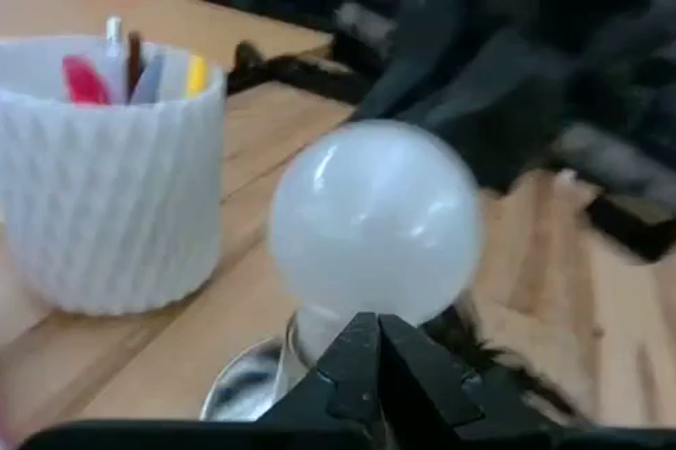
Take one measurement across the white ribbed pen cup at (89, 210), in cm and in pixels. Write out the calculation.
Actual size ~ 15.4 cm
Edge pixels: (89, 36), (89, 313)
Size in the image = 313 - 36 = 277 px
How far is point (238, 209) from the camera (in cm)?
36.3
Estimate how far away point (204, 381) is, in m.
0.229
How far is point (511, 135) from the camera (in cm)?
16.1
